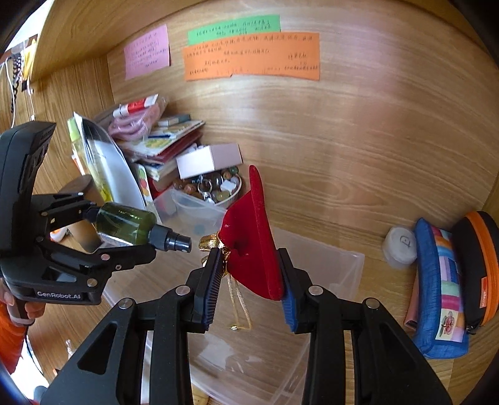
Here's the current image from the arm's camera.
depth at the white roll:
20.7 cm.
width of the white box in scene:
3.6 cm.
